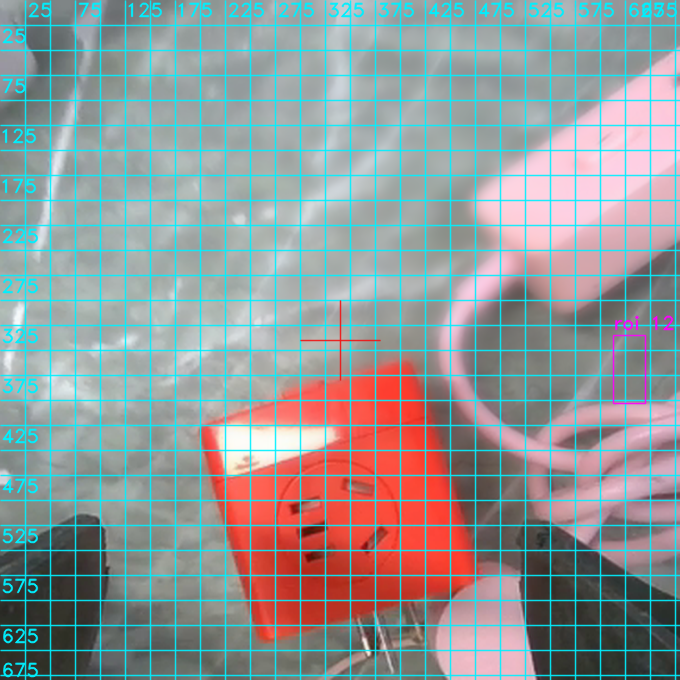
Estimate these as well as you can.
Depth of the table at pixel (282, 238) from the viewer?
The camera's distance to the table at pixel (282, 238) comes out to 10.5 inches.

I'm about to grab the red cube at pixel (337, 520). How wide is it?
The physical width of the red cube at pixel (337, 520) comes out to 2.3 inches.

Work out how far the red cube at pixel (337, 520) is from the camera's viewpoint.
The depth of the red cube at pixel (337, 520) is 7.9 inches.

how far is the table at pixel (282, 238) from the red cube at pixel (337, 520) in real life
The segment joining the red cube at pixel (337, 520) and the table at pixel (282, 238) has a length of 4.4 inches.

